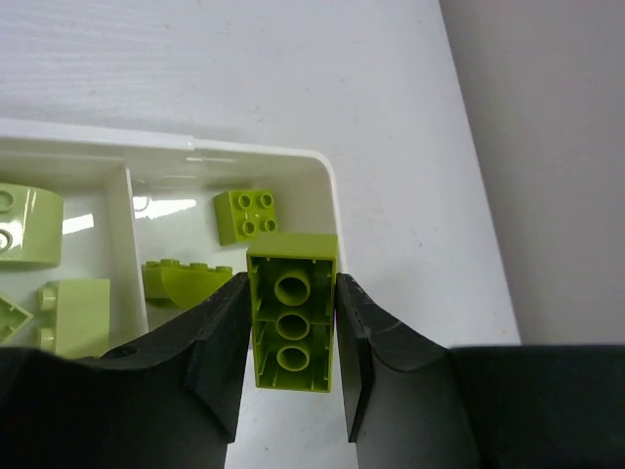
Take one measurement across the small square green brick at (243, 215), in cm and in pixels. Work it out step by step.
Real size ~ 3.6 cm
Opposite edges: (216, 220), (274, 211)
Size in the image = sqrt((274 - 216)**2 + (220 - 211)**2) = 59 px
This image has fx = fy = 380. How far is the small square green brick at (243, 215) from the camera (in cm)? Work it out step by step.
Distance = focal length * real size / size in the image = 380 * 3.6 / 59 = 23.2 cm
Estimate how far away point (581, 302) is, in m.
0.497
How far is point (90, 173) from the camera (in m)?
0.167
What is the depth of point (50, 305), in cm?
15.2
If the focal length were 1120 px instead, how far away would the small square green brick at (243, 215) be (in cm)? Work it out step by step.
Distance = focal length * real size / size in the image = 1120 * 3.6 / 59 = 68.3 cm
